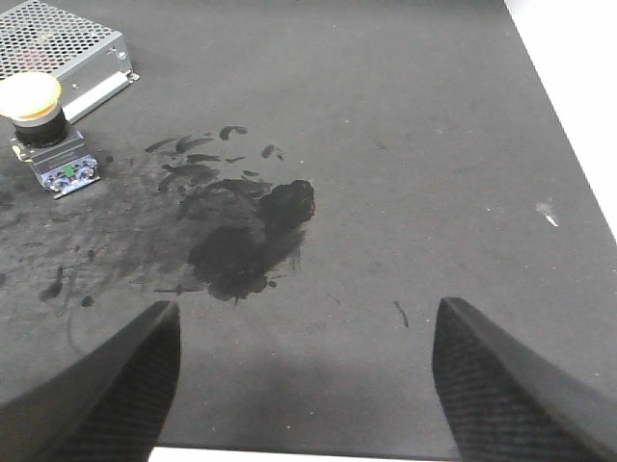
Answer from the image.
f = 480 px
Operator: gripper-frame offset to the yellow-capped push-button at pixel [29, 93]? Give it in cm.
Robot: It's 16.2 cm to the left, 3.7 cm up and 18.8 cm forward in the gripper's frame.
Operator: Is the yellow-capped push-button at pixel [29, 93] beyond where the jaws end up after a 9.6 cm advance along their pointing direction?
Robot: Yes
